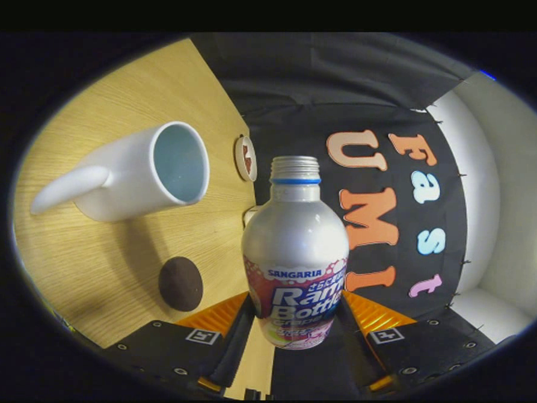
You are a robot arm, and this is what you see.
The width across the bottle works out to 58mm.
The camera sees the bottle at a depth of 94mm.
